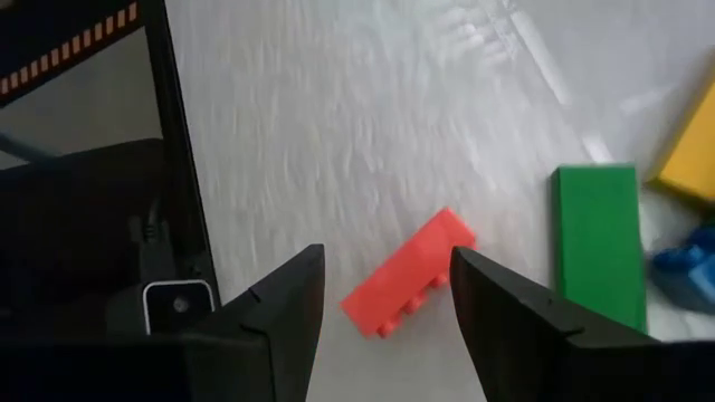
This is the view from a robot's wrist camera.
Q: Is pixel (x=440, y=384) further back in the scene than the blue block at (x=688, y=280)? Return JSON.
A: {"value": true}
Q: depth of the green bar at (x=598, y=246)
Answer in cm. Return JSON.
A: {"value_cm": 15.0}
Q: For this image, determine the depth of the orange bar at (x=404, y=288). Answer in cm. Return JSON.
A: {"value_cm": 15.5}
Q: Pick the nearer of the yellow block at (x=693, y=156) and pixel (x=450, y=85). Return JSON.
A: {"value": "yellow block at (x=693, y=156)"}
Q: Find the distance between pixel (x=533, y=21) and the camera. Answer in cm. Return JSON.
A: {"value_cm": 19.1}
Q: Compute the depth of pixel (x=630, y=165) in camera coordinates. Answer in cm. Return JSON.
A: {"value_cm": 15.2}
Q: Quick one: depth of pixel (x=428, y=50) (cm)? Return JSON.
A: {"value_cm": 20.6}
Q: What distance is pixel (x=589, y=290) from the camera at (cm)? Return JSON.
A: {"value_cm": 14.8}
